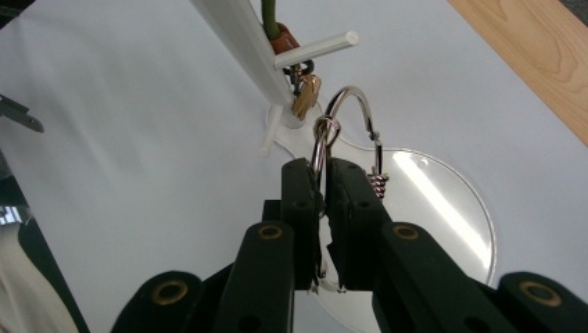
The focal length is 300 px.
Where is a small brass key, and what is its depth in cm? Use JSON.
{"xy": [305, 101], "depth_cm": 23.6}
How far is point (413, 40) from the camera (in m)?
0.292
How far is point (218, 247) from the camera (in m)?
0.309
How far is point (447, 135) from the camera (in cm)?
27.7
